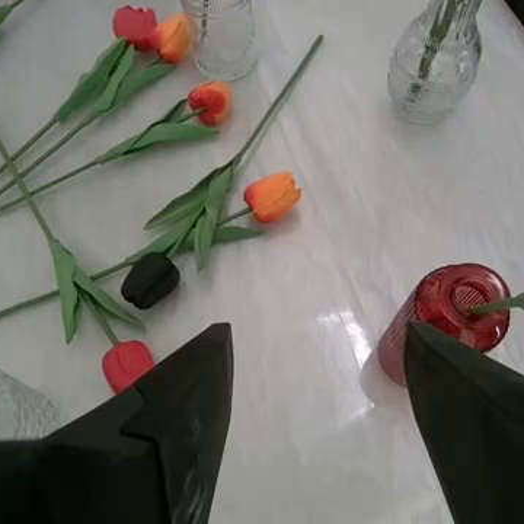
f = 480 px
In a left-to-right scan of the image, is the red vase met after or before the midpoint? after
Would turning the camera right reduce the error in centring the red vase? yes
